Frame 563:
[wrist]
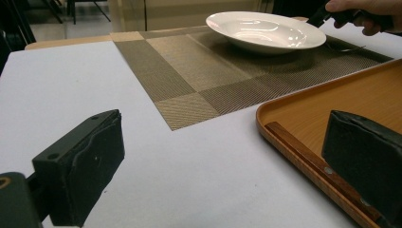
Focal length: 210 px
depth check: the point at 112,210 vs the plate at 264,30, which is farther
plate at 264,30

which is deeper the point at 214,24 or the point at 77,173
point at 214,24

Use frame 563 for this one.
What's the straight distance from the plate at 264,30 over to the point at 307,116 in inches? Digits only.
11.0

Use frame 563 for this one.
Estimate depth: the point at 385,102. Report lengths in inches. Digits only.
10.1

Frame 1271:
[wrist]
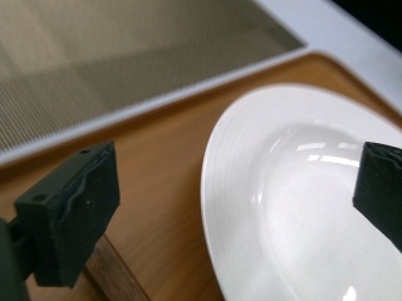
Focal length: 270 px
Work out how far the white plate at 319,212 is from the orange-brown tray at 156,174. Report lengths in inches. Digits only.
4.4

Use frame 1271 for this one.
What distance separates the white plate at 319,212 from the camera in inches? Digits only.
7.1

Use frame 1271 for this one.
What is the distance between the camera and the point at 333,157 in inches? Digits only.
8.1

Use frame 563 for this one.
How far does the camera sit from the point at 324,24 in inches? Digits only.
22.4

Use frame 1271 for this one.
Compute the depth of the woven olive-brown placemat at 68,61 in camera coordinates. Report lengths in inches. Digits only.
7.9

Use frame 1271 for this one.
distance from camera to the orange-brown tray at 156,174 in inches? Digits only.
6.5

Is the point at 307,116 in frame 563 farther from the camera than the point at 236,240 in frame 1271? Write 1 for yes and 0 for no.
1

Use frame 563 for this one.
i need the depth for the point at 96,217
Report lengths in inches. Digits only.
5.2

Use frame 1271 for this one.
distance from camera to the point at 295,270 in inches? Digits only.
6.0

